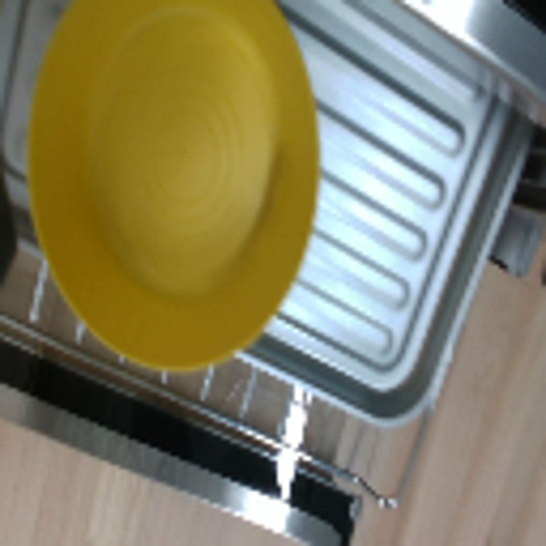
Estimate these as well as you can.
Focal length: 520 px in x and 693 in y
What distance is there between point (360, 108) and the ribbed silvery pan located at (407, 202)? approx. 44 mm
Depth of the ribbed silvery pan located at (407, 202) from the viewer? approx. 273 mm
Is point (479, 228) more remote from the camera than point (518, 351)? no
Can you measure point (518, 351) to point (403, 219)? approx. 181 mm
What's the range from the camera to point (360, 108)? approx. 261 mm
